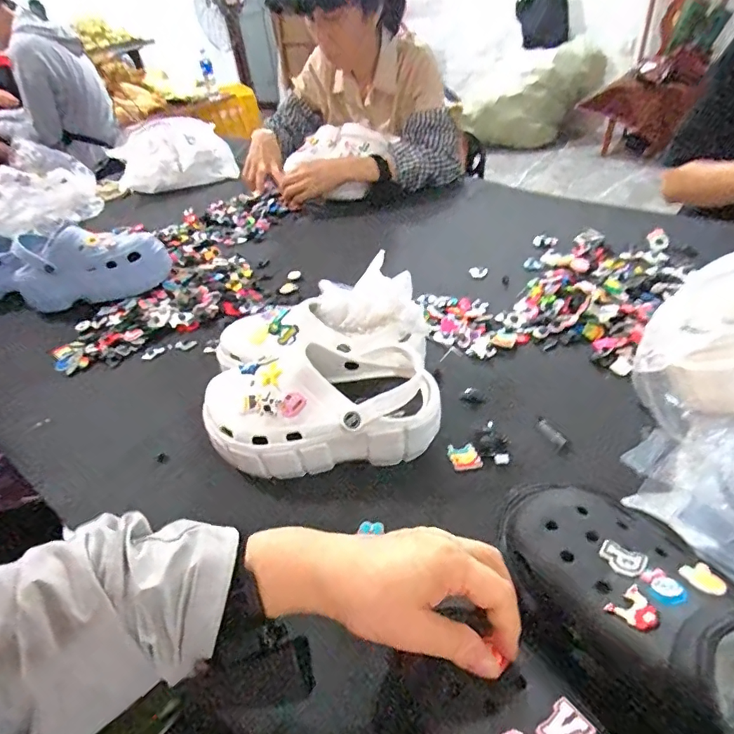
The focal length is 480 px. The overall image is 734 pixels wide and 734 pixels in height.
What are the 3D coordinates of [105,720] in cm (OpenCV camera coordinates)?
(-14.0, 18.8, 25.8)

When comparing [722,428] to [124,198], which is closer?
[722,428]

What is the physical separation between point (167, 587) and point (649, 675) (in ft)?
0.85

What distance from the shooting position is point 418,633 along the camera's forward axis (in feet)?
0.90

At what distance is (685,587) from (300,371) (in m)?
0.33

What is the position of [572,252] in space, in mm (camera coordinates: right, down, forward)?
(330, -184, 777)

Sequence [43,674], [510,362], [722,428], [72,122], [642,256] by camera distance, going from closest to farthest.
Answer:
[43,674] → [722,428] → [510,362] → [642,256] → [72,122]

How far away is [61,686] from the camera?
23.8cm

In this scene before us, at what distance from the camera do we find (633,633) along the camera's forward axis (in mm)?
272

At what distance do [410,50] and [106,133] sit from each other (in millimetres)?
1470

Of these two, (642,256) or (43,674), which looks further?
(642,256)

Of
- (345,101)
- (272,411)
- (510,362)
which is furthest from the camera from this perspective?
(345,101)

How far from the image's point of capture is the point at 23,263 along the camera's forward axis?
78.2 cm

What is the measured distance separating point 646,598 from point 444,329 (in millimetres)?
426

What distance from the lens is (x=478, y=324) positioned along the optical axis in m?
0.65

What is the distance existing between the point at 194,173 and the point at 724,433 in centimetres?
124.6

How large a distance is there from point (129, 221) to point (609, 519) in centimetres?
126.8

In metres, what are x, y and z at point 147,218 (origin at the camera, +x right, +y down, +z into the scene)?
(-0.560, -0.380, 1.236)

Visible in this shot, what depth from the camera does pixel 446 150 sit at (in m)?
1.05

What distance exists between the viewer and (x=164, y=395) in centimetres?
69.4

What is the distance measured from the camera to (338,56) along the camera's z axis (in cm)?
107.4

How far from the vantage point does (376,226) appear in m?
0.98

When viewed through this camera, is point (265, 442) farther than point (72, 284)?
No
